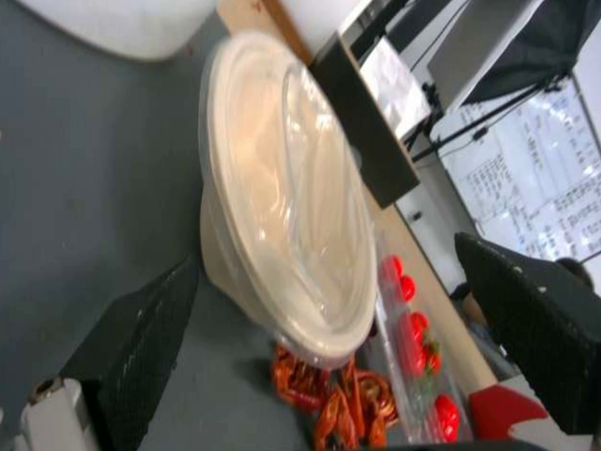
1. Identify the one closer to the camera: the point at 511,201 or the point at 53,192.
the point at 53,192
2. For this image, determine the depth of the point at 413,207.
271.5 centimetres
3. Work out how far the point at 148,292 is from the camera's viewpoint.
9.1 centimetres
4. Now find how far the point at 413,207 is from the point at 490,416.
237.9 centimetres
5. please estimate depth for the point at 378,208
56.5 centimetres
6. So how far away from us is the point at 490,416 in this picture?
46.6 centimetres
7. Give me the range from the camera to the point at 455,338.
61.1 centimetres
